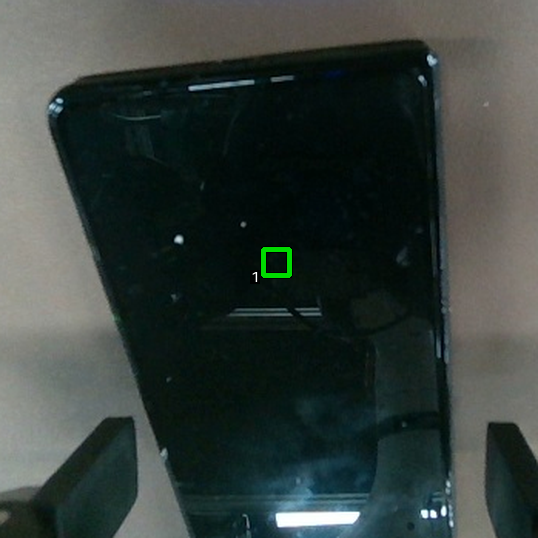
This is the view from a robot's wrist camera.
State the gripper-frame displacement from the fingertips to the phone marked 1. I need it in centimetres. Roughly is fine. I'd say 1cm to the left, 6cm up and 4cm back.
